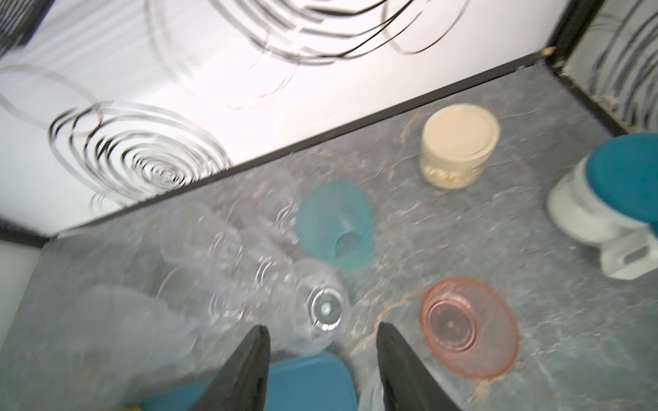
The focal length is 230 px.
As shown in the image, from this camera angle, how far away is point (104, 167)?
475mm

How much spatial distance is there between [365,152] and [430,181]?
0.381ft

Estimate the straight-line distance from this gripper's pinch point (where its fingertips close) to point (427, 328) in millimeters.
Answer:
226

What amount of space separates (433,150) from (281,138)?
29.7cm

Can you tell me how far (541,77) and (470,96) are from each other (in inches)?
3.83

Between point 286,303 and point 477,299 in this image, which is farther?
point 286,303

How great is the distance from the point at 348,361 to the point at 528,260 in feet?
0.781

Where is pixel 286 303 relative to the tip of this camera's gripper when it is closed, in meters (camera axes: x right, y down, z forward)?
(-0.049, 0.083, 0.236)

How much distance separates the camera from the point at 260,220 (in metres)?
0.404

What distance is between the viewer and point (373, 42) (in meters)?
0.345

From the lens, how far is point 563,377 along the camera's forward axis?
0.221m

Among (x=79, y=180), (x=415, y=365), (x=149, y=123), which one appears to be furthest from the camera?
(x=79, y=180)

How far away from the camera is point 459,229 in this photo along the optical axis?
301 millimetres

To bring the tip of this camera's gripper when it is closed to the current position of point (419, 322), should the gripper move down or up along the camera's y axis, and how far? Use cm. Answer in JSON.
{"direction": "down", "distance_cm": 8.0}

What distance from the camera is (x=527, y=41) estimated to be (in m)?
0.372

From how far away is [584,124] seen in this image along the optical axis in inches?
12.01

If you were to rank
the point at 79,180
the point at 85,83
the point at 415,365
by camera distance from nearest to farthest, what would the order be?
the point at 415,365, the point at 85,83, the point at 79,180

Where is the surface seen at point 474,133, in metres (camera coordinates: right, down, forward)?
(0.178, -0.078, 0.269)

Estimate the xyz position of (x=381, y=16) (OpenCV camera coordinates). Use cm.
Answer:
(8.3, -24.3, 31.8)

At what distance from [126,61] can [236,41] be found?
158 mm

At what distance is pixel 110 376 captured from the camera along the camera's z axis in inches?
14.59

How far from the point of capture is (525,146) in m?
0.316

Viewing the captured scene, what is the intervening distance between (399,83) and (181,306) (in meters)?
0.514

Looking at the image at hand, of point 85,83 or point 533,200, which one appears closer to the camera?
point 533,200

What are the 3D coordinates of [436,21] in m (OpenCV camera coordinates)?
(0.166, -0.247, 0.331)

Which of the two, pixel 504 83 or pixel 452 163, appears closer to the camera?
pixel 452 163

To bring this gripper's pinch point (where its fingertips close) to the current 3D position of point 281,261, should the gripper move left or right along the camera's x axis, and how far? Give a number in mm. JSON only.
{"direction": "left", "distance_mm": 61}
